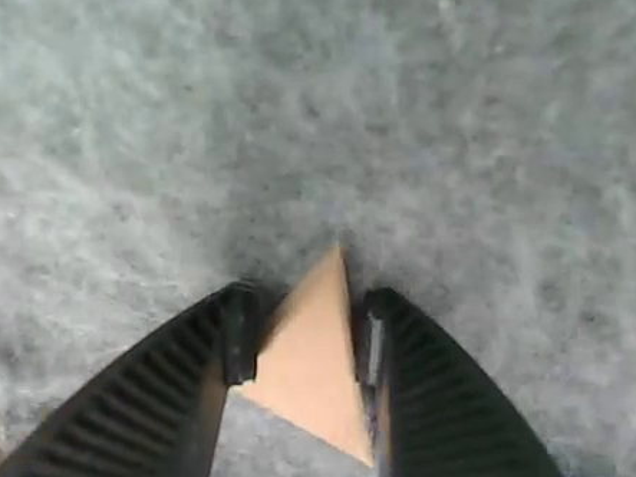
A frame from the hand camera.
Q1. Next, the distance between point x=559, y=186 and the tan triangle seen at x=316, y=365.
A. 29 mm
B. 51 mm
A1. B

Q2. I want to know how far point x=333, y=140 is from the camera.
A. 103 mm
B. 206 mm
A2. A

Q3. Distance, point x=567, y=286 to point x=628, y=140?
A. 28 mm
B. 14 mm
A3. A

Q4. i need the depth for the tan triangle seen at x=316, y=365
A. 206 mm
B. 116 mm
A4. B

Q5. Looking at this photo, what's the depth of point x=402, y=326?
A. 30 mm
B. 57 mm
C. 208 mm
D. 109 mm
A5. D

Q6. Would you say point x=567, y=286 lies more than 300 mm from where the camera is?
A. Yes
B. No
A6. B

Q7. How far is point x=616, y=457 from me, looking through this camera?
A. 40 mm
B. 138 mm
C. 75 mm
D. 255 mm
A7. B

